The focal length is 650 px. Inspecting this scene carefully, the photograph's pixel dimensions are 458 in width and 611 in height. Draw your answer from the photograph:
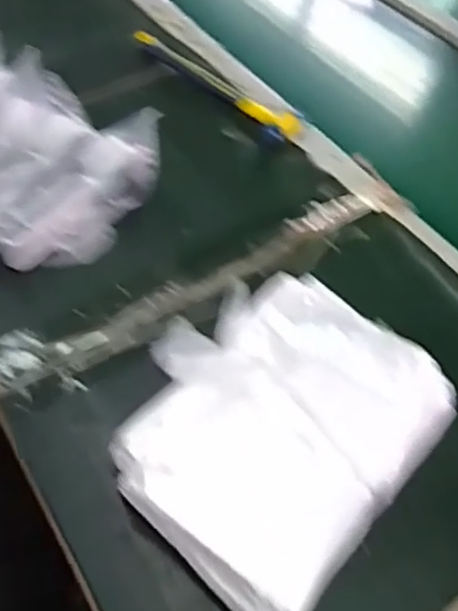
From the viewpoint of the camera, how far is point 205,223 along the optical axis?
632mm

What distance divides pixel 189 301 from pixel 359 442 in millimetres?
186

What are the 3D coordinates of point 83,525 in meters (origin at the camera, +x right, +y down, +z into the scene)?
(-0.106, 0.155, 0.476)

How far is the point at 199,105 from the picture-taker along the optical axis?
28.89 inches

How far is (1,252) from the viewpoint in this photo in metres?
0.559

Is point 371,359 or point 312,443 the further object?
point 371,359

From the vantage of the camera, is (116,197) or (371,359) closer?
(371,359)

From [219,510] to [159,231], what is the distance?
0.280m

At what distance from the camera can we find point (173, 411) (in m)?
0.464

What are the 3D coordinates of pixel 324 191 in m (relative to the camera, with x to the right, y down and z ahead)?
(0.097, -0.120, 0.671)

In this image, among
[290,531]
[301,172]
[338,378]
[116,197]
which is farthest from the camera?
[301,172]

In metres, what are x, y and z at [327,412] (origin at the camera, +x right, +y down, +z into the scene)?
(0.067, 0.073, 0.475)

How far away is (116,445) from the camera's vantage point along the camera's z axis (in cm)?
45.8

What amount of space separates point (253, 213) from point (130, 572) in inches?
13.58

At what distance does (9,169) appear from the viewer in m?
0.568

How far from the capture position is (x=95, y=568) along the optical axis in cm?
46.5

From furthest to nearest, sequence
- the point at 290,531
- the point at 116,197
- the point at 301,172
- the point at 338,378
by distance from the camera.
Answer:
the point at 301,172 → the point at 116,197 → the point at 338,378 → the point at 290,531

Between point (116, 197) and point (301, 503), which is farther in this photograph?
point (116, 197)

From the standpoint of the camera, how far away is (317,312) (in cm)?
52.5

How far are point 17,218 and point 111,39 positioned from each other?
0.377 meters

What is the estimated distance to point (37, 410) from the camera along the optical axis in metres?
0.502

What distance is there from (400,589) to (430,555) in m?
0.037

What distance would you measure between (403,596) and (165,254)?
325mm
